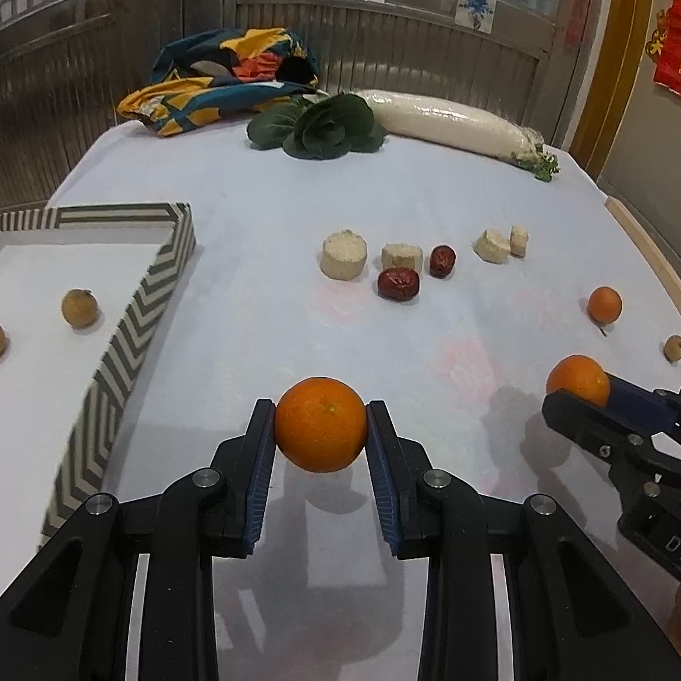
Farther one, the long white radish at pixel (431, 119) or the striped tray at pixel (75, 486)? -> the long white radish
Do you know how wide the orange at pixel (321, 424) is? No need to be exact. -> 0.03 metres
